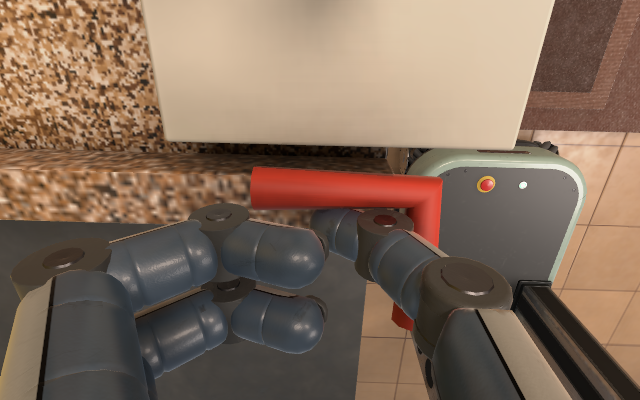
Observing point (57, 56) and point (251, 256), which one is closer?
point (251, 256)

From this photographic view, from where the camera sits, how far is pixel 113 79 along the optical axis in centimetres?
17.1

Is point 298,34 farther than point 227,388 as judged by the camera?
No

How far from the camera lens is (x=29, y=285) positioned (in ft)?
0.205

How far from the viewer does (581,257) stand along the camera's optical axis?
1.296 meters

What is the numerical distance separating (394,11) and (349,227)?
74 millimetres

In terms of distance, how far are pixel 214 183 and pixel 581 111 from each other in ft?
4.167

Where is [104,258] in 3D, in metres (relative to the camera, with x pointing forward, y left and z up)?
(0.070, 0.045, -0.012)

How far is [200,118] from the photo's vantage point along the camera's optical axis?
0.423 feet

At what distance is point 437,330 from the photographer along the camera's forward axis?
0.259 feet

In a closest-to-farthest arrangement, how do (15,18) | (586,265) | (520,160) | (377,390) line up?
(15,18) → (520,160) → (586,265) → (377,390)

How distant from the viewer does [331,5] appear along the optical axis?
11.2 cm

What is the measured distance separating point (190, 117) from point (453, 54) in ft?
0.327

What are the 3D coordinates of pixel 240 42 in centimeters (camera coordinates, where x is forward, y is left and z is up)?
(11.7, 2.8, 5.5)

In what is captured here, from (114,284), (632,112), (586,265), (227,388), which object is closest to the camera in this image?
(114,284)

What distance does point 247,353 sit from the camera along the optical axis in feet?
2.041

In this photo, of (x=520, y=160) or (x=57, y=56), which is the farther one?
(x=520, y=160)

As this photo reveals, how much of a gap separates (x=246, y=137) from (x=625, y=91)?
1.344 m

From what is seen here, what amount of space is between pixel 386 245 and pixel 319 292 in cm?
48.1

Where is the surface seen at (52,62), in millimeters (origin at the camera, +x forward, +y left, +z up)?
(169, 135, 70)

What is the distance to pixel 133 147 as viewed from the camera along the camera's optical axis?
18.7cm

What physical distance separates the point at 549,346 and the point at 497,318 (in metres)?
1.078

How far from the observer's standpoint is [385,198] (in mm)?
111
